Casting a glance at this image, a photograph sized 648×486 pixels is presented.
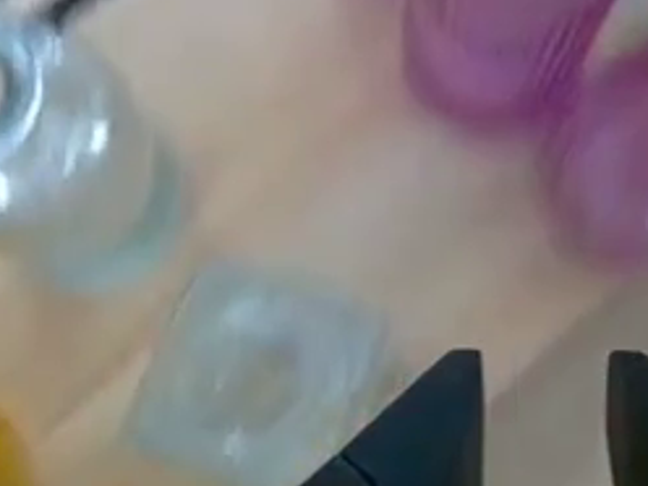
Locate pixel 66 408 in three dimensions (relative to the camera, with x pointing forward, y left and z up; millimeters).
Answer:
(284, 79, -52)

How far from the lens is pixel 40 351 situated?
0.289m

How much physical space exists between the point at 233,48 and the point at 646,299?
0.183 m

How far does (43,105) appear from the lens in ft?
0.702

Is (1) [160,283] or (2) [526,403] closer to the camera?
(1) [160,283]

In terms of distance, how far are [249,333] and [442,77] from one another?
0.343ft

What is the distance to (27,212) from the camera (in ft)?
0.744

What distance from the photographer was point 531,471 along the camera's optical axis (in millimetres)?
309

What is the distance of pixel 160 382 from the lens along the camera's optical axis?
28.4cm

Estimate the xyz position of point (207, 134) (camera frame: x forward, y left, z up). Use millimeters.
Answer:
(302, 38, 37)

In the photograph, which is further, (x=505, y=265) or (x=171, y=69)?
(x=171, y=69)

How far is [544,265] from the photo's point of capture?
11.09 inches

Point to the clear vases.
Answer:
(252,367)

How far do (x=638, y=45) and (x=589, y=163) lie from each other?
39 millimetres

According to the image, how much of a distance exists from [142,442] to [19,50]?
0.128 metres

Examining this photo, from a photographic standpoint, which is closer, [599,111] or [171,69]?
[599,111]

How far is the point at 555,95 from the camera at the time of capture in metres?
0.265

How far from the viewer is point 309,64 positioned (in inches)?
11.99
